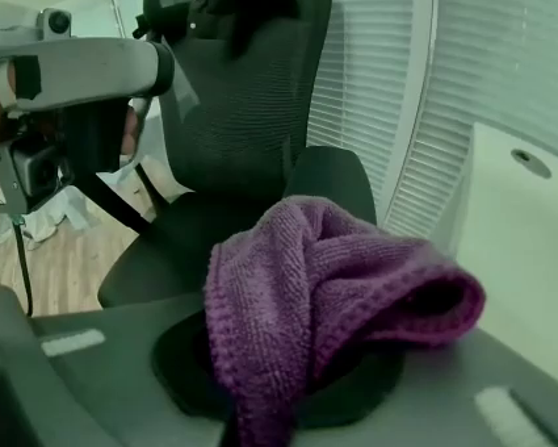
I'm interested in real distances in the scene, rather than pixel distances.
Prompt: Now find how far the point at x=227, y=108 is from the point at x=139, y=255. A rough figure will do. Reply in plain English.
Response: The real-world distance between the point at x=139, y=255 and the point at x=227, y=108 is approximately 46 centimetres.

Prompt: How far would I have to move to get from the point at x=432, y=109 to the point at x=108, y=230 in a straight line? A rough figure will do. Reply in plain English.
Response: The straight-line distance between the point at x=432, y=109 and the point at x=108, y=230 is 191 centimetres.

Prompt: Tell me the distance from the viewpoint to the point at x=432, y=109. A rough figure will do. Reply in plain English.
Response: The range from the camera to the point at x=432, y=109 is 28 centimetres.

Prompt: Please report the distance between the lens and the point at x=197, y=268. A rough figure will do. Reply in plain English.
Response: The point at x=197, y=268 appears at a camera distance of 46 centimetres.

